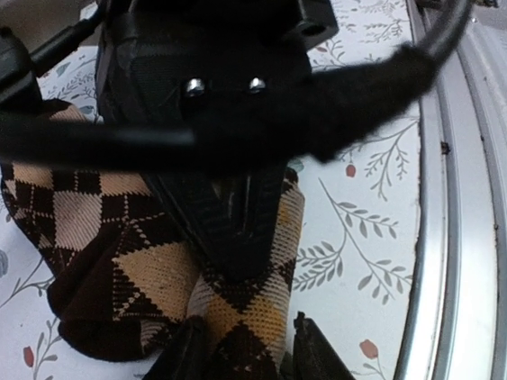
Nearer to camera: the surface at 53,43, or the socks at 126,252? the surface at 53,43
Figure out whether the surface at 504,148 or the surface at 195,227 is nearer the camera. the surface at 195,227
What's the distance to the surface at 198,332 from the camera position, in m? roughly 0.085 meters
Pick the nearer of the surface at 305,294 and the surface at 14,233. the surface at 305,294
Looking at this photo, what's the depth of the surface at 180,252, in m? roughly 0.120 meters
What distance separates the surface at 504,148 from the socks at 126,252, in m? roughly 0.212 meters
